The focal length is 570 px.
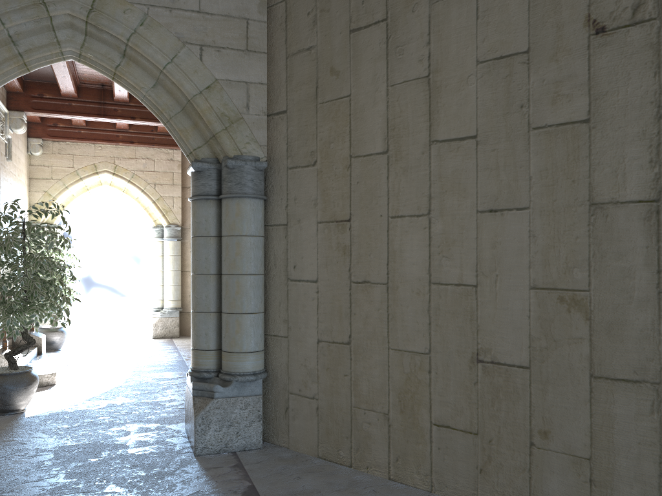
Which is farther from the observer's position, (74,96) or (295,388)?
(74,96)

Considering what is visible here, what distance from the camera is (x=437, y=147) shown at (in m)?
2.75

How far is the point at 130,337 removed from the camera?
899 centimetres

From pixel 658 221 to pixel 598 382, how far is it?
2.17 feet

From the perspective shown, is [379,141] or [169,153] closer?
[379,141]

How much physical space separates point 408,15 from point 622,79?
1127mm

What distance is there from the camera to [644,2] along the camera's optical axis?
2150 mm

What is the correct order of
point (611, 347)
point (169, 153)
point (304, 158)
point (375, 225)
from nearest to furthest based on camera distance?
point (611, 347) < point (375, 225) < point (304, 158) < point (169, 153)

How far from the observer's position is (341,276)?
3.17 meters

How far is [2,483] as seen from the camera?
2.91m

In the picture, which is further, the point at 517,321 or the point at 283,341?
the point at 283,341

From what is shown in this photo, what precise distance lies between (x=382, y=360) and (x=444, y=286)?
0.54m

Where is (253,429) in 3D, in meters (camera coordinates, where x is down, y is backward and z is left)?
(0.93, -3.44, 0.47)

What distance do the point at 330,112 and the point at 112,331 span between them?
7801 mm

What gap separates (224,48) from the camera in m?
3.38

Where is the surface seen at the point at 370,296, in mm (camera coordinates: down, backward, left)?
(114, -3034, -207)

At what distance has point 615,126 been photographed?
7.29ft

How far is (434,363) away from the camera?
2772 millimetres

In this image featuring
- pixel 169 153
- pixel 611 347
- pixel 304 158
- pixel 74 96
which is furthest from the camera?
pixel 169 153

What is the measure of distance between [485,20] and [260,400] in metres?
2.38

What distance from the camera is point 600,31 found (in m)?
2.25

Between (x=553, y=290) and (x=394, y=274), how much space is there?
0.82m

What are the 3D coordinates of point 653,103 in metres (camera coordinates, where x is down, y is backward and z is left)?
(-0.64, -2.13, -1.20)
